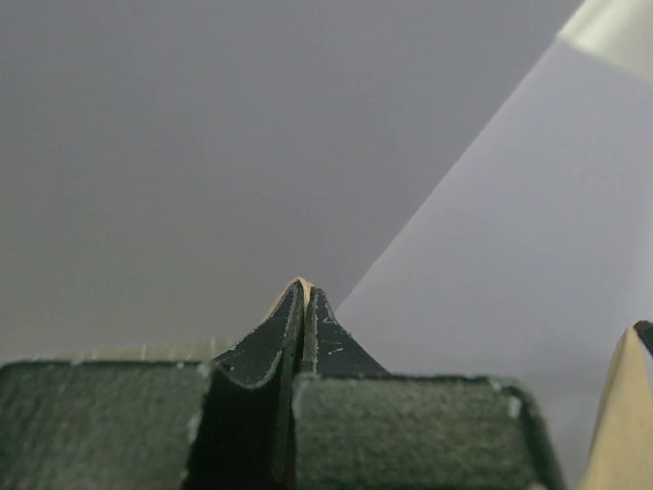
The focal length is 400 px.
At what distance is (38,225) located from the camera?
1.660 ft

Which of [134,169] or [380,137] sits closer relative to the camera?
[134,169]

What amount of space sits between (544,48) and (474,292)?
49.7 cm

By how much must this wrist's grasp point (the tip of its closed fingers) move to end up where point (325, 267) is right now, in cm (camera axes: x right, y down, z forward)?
(0.8, 3.0, 78.1)

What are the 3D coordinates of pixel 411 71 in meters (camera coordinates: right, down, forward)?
(0.138, -0.280, 0.634)

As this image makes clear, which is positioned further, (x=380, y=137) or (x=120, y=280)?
(x=380, y=137)

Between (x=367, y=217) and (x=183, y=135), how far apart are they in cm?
45.8

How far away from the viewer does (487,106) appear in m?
0.801

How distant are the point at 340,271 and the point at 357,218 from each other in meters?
0.170

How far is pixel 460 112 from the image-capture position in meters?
0.773

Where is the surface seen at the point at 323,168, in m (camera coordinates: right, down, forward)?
(-0.002, -0.137, 0.695)

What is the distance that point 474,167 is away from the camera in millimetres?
863

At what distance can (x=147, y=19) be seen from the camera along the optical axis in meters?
0.406

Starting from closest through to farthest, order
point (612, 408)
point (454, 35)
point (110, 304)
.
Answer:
point (612, 408) → point (454, 35) → point (110, 304)

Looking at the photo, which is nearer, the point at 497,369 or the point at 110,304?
the point at 110,304

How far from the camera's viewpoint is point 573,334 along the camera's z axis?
71.3 centimetres

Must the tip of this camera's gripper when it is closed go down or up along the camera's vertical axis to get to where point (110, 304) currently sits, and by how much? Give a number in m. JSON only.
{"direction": "down", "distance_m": 0.079}

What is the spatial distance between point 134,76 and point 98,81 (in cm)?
3.7

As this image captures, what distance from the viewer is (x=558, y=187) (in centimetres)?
74.5

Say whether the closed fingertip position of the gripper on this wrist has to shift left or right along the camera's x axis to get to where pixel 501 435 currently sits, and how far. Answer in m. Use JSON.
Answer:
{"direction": "right", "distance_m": 0.019}

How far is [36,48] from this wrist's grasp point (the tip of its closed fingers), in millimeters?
412

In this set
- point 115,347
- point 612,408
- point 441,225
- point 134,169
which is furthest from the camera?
point 441,225

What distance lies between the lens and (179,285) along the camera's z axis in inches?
28.30

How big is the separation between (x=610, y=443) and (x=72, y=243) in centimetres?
67.8

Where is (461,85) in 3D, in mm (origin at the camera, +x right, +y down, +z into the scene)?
(247, -293, 717)

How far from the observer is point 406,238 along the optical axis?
3.199ft

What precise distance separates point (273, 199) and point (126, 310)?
0.325m
